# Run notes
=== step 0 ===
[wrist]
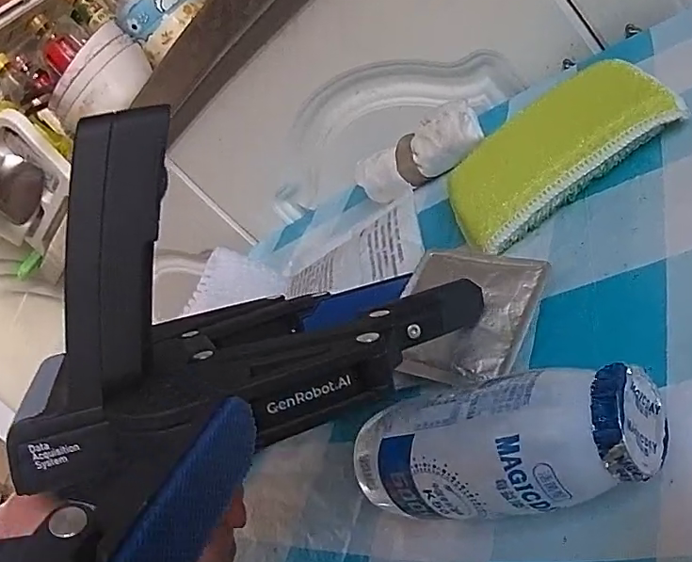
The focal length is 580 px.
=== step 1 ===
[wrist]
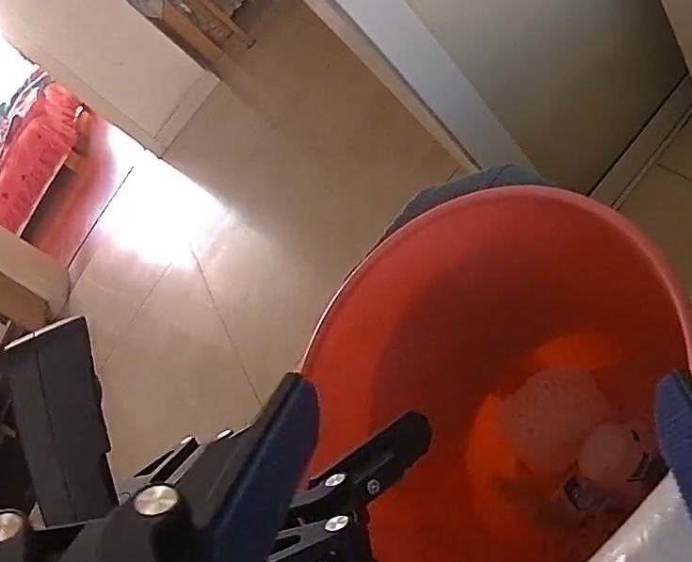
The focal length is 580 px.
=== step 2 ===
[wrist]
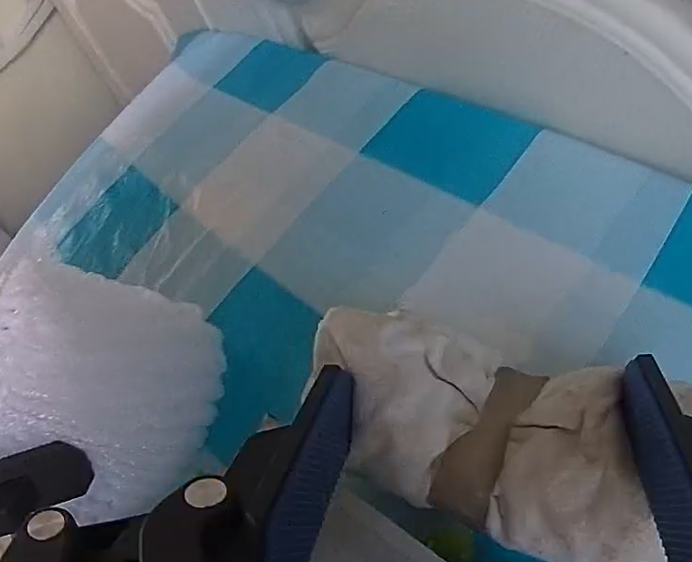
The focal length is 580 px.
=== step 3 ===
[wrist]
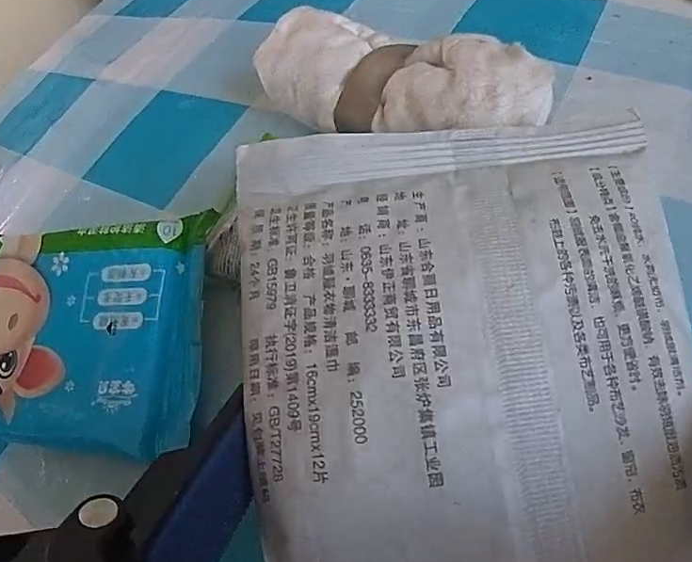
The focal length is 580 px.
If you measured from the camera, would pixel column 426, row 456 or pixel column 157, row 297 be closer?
Looks like pixel column 426, row 456.
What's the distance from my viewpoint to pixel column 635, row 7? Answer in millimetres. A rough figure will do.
208 mm or so.
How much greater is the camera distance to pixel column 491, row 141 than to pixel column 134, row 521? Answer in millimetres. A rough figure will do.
Pixel column 491, row 141 is farther by 44 mm.
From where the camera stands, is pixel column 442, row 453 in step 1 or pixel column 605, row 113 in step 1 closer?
Looks like pixel column 442, row 453 in step 1.
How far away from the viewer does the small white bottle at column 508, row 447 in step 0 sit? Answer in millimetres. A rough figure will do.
144 mm or so.
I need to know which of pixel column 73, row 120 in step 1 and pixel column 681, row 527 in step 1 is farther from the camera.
Pixel column 73, row 120 in step 1 is more distant.
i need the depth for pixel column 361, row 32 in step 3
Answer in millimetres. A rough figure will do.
I'd say 183 mm.
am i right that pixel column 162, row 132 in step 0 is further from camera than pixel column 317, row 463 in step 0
no
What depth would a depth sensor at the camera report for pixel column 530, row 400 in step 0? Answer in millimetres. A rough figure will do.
About 144 mm from the camera.
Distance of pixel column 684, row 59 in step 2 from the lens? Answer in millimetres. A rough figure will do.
134 mm, roughly.
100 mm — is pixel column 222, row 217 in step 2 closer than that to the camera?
no
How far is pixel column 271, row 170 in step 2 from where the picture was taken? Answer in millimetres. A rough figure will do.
230 mm.
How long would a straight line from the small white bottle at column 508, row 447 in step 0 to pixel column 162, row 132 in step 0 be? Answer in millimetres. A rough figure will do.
Close to 129 mm.
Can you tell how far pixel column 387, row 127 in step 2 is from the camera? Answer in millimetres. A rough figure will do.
218 mm, roughly.
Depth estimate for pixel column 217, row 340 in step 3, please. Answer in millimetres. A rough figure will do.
The depth is 160 mm.
